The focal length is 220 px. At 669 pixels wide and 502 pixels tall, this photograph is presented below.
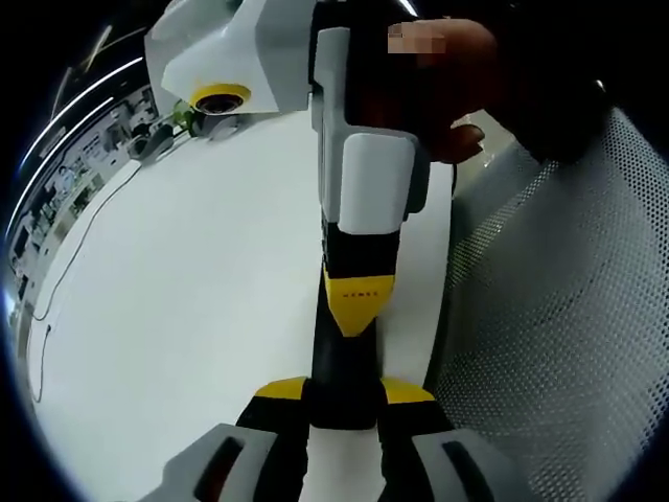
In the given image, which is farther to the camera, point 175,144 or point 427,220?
point 175,144

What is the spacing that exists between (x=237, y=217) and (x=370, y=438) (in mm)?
227

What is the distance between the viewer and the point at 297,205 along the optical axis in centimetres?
21.4

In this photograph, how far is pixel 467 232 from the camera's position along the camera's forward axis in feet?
0.584

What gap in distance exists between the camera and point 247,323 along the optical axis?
0.471ft

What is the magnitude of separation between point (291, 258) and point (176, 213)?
19.7 cm

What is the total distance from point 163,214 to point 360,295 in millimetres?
305

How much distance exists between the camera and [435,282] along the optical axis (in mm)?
161

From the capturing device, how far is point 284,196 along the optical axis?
0.224m

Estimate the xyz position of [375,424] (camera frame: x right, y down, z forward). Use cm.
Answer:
(1.7, 9.0, 10.4)

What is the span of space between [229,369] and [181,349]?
49 mm

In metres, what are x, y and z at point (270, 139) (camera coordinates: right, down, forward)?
(-0.134, -0.229, 0.330)

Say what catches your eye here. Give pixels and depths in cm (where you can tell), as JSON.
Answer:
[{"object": "shelves", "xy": [78, 197]}, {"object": "mesh panel", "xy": [563, 314]}, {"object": "table", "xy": [187, 303], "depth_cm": 15.1}, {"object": "remote", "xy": [343, 366], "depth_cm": 11.6}]

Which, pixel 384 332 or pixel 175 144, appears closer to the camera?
pixel 384 332

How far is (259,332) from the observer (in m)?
0.140

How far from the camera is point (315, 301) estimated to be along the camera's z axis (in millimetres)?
154

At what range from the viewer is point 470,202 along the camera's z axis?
7.56 inches

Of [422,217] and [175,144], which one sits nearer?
[422,217]
